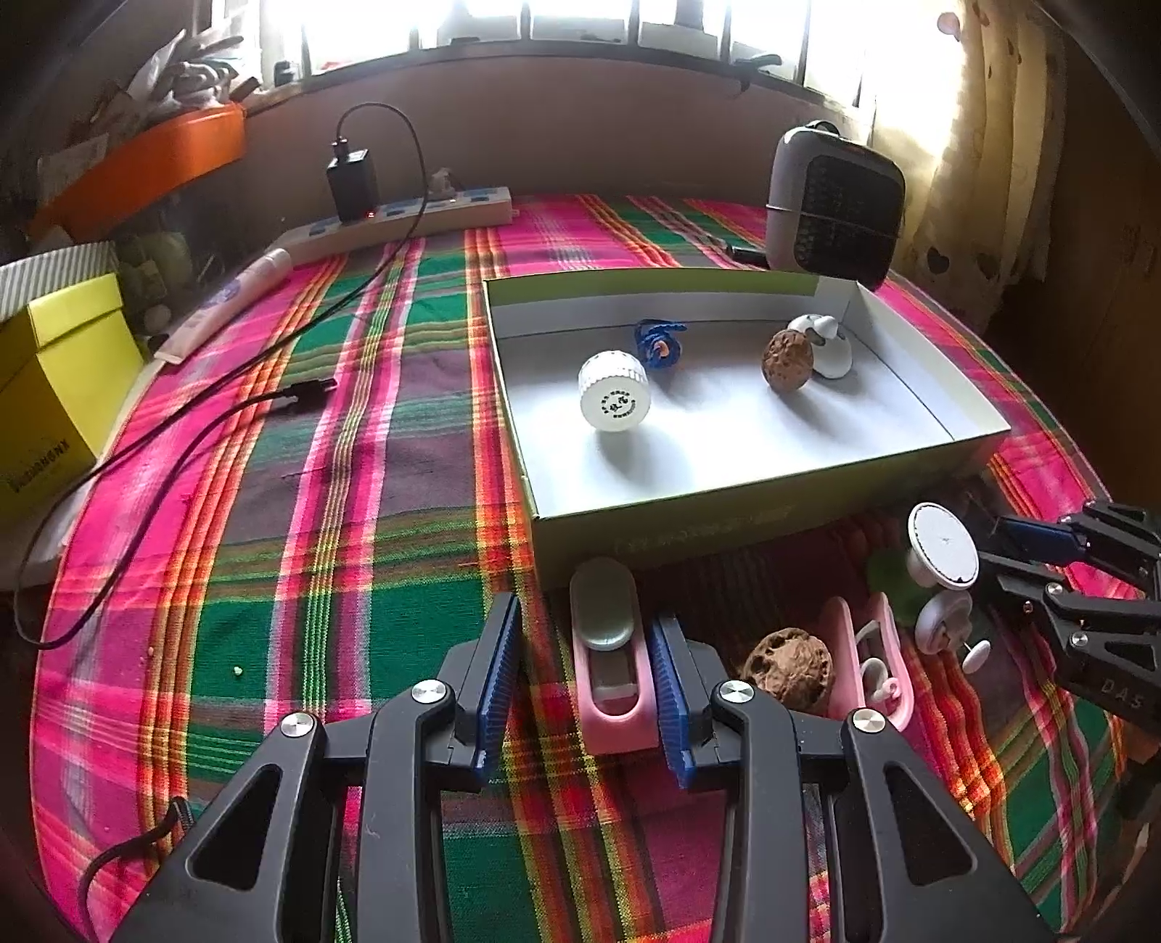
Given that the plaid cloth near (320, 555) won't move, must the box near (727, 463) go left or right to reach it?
left
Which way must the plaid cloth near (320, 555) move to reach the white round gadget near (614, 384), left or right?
right
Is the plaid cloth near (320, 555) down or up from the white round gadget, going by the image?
down
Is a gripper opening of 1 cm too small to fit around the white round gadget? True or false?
true
